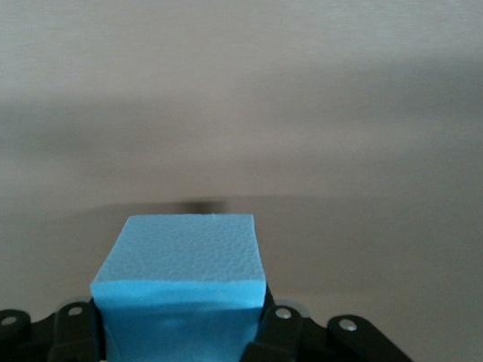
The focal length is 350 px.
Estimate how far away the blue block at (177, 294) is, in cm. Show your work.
True span ≈ 5.6 cm
Edge pixels: (92, 294), (264, 294)
Span in the image = 264 − 92 = 172 px
Distance = focal length × true span ÷ span in the image = 350 × 5.6 ÷ 172 = 11.4 cm
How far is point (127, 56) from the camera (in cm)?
17.0
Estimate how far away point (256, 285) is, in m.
0.11
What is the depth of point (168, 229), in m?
0.15
